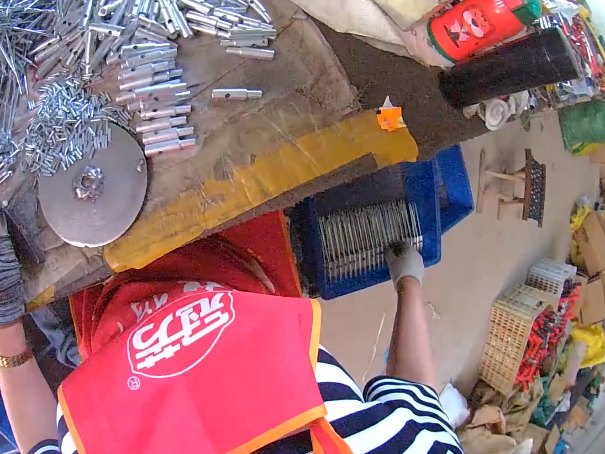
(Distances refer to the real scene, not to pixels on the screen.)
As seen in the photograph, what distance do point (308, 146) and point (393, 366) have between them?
35.3 cm

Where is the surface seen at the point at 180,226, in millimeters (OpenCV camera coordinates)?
(-117, -1, 253)

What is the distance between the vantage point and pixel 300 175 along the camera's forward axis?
0.28 m

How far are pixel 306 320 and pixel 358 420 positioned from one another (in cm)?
9.5

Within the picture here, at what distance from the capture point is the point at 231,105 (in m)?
0.26

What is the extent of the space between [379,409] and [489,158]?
1.30 m

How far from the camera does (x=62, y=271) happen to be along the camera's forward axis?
0.21 metres

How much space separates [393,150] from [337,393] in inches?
10.68

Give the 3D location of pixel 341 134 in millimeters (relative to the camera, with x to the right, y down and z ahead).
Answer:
(44, -100, 295)

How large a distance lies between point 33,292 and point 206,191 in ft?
0.76

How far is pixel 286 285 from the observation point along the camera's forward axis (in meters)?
0.40

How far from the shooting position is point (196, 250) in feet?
1.18

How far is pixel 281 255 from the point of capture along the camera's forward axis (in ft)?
1.36

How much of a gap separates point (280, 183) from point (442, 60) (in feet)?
1.07

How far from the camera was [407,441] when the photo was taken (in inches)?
6.88

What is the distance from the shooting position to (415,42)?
12.61 inches

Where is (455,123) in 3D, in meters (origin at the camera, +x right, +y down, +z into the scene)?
(0.230, -0.153, 0.352)

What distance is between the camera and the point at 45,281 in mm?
198
